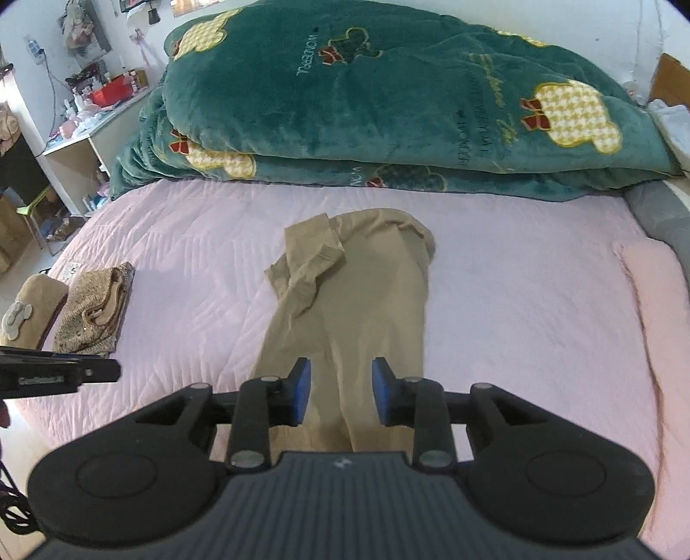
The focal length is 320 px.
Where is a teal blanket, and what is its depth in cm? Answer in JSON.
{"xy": [305, 92], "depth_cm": 58.7}
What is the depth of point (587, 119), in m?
0.47
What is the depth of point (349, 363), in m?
0.46
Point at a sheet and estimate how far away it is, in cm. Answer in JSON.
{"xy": [533, 309], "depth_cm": 47.5}
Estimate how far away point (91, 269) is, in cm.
63.5
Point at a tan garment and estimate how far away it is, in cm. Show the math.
Position in the image: (348, 281)
Endpoints: (268, 328), (422, 343)
Size in the image = √((422 - 268)² + (343 - 328)²) = 155 px
Actual size ≈ 23.7 cm
Distance = focal length · actual size / size in the image = 320 · 23.7 / 155 = 48.9 cm
